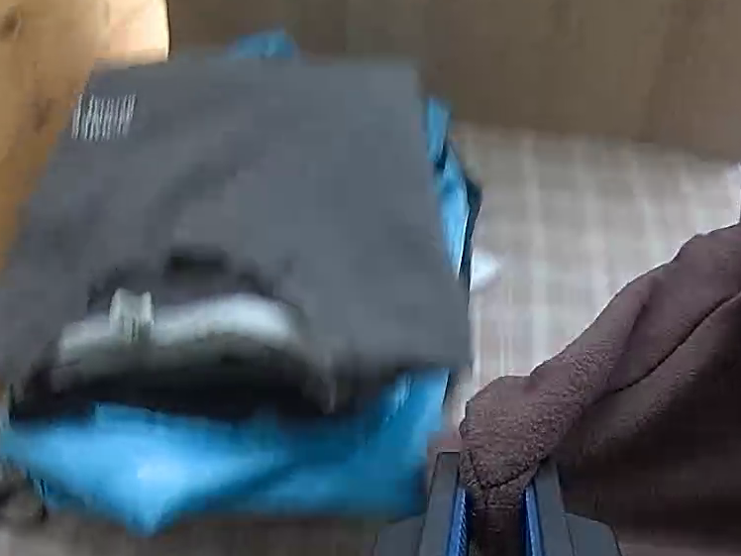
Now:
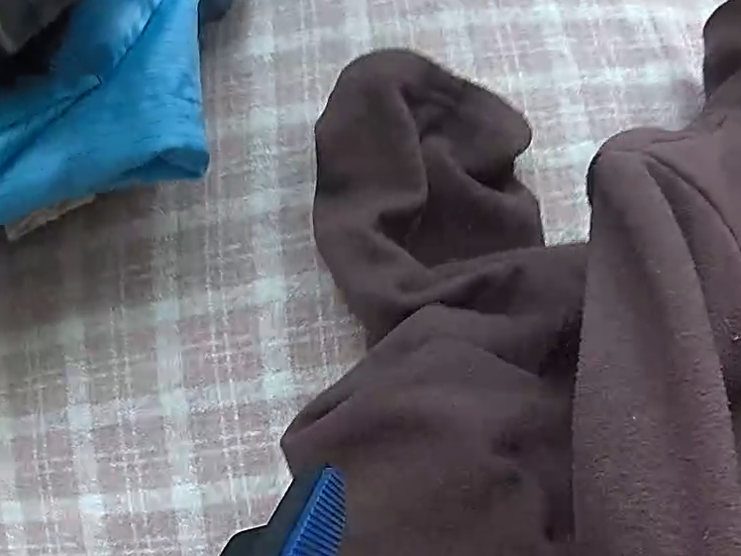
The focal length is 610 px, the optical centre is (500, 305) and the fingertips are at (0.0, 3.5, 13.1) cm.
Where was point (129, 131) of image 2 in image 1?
[391, 485]
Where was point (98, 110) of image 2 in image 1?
[369, 461]
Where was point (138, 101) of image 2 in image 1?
[402, 464]
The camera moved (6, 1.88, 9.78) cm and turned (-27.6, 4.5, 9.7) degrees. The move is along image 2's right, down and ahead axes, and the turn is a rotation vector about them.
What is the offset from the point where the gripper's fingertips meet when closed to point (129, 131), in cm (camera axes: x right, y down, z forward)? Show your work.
Same point in image 1: (391, 485)
Lens distortion: too large to triangulate
Depth ≈ 17.6 cm
Right of the camera ≈ -12.8 cm
Down from the camera ≈ -6.0 cm
Offset = (right, down, depth) − fingertips = (-12.8, -6.0, 17.6) − (0.0, 3.5, 13.1) = (-12.8, -9.5, 4.5) cm
Between the fingers? no
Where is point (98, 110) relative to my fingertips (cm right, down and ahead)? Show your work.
Same point in image 1: (369, 461)
Lens distortion: too large to triangulate
Depth ≈ 17.1 cm
Right of the camera ≈ -14.0 cm
Down from the camera ≈ -6.8 cm
Offset = (right, down, depth) − fingertips = (-14.0, -6.8, 17.1) − (0.0, 3.5, 13.1) = (-14.0, -10.3, 4.0) cm
Between the fingers? no
